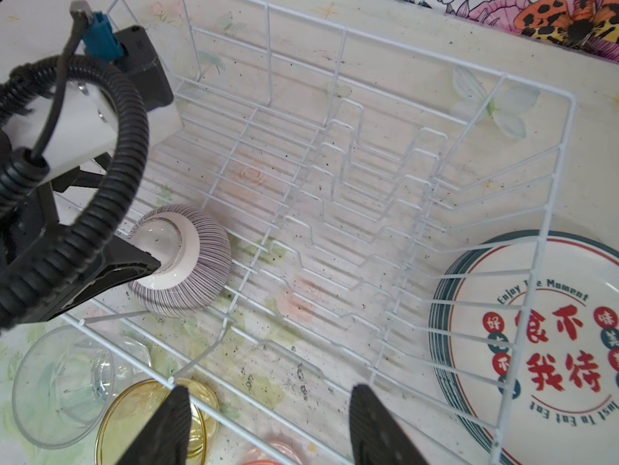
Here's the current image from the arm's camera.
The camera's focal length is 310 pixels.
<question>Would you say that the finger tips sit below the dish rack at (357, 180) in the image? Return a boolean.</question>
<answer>True.</answer>
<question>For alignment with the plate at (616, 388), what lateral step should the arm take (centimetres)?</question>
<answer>I need to move sideways to line up with the plate at (616, 388), and the move is 29.3cm right.</answer>
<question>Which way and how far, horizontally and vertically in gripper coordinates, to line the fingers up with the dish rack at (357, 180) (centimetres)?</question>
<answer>The in-plane displacement from the gripper axis to the dish rack at (357, 180) amounts to 10.9cm right and 3.5cm down.</answer>
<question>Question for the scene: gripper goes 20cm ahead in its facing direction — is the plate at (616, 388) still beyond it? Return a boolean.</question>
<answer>False</answer>
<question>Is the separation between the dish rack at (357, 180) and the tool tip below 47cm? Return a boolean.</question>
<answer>True</answer>
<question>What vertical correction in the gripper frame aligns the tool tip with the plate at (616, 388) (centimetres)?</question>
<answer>The up/down move of the end effector in its own frame that lines it up with the plate at (616, 388) is 14.3cm down.</answer>
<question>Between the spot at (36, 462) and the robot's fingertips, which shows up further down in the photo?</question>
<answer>The spot at (36, 462) is further down in the photo.</answer>
